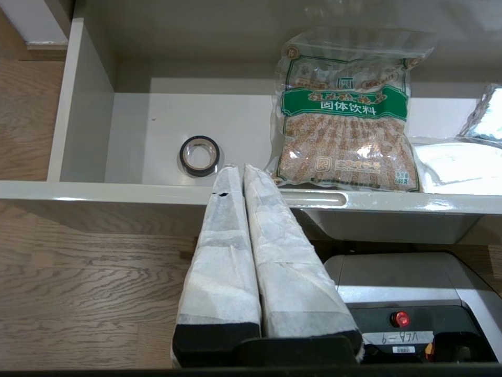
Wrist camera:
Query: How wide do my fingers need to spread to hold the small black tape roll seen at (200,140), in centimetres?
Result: 6.2 cm
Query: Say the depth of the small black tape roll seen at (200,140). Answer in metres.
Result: 0.550 m
